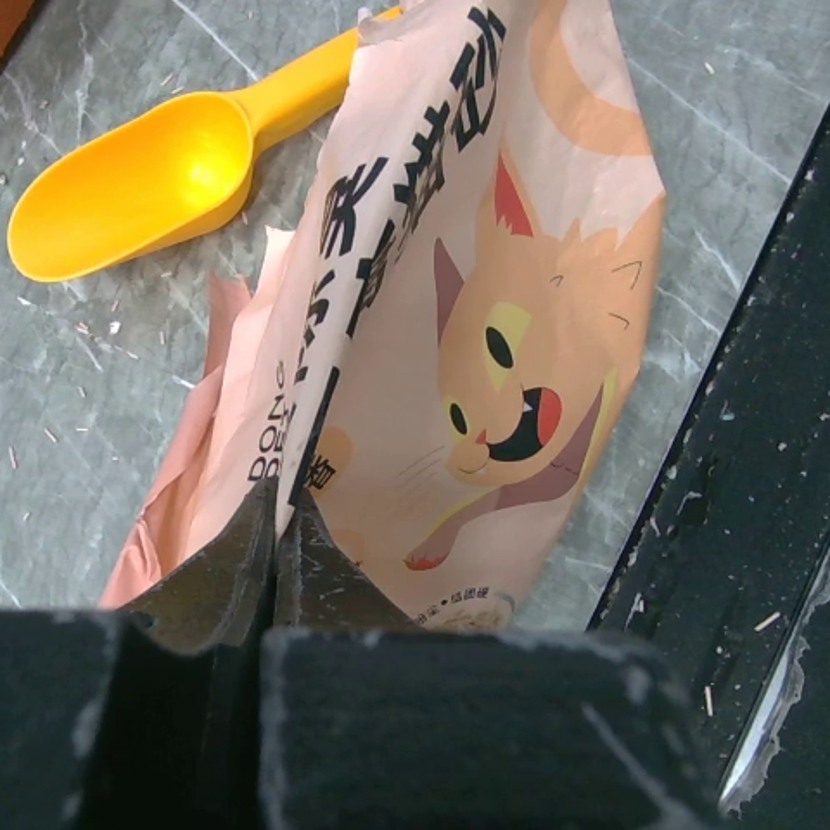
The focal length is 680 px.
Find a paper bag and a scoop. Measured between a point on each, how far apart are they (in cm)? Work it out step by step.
Paper bag: pixel (426, 367), depth: about 16.2 cm
Scoop: pixel (156, 182), depth: about 32.1 cm
Difference in the image plane: about 14.3 cm
Depth difference = 32.1 - 16.2 = 15.9 cm
Total distance = sqrt(difference in the image plane^2 + depth difference^2) = sqrt(14.3^2 + 15.9^2) = 21.4 cm
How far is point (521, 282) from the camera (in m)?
0.19
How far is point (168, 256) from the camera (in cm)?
34.2
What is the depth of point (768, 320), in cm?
27.6
